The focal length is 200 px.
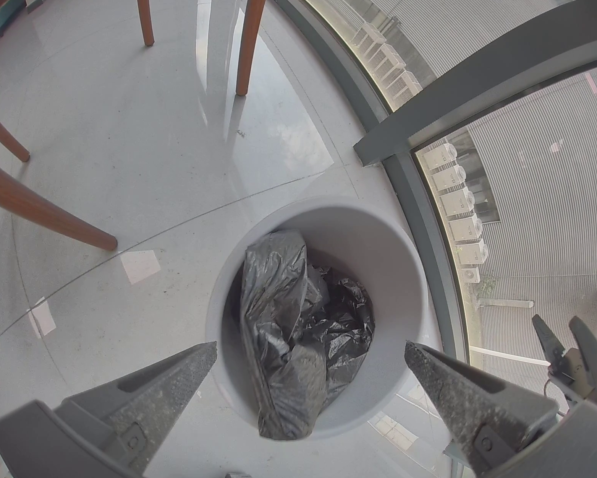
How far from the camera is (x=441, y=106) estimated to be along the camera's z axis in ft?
0.88

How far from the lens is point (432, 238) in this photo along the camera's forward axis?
495mm

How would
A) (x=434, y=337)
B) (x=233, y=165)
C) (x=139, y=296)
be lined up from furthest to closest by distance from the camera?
(x=434, y=337)
(x=233, y=165)
(x=139, y=296)

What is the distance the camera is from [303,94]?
46.7cm

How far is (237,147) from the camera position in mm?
387

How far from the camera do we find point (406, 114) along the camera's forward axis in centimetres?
33.5

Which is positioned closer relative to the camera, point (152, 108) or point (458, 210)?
point (152, 108)

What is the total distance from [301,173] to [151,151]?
0.32 metres

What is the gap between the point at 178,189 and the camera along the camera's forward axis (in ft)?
1.10

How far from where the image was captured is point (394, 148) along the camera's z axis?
0.42m

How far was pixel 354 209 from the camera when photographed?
0.18m

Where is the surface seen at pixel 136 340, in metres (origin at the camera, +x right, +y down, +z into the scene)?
(-0.295, 0.179, 0.271)

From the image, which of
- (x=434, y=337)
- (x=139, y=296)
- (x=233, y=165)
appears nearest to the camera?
(x=139, y=296)

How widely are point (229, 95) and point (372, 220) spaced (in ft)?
1.46

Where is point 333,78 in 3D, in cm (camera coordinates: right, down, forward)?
(10.4, -50.3, 51.8)

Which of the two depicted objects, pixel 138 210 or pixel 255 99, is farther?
pixel 255 99

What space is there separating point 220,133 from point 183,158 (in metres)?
0.09

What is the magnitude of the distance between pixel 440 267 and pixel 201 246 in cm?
61.4

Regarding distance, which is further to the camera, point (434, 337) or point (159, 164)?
point (434, 337)

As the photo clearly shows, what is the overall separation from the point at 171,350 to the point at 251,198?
1.075 ft

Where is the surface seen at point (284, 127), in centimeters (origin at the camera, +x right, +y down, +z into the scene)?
(-3.4, -26.0, 43.3)

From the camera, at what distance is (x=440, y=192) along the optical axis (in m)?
0.49

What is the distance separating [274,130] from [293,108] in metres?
0.09
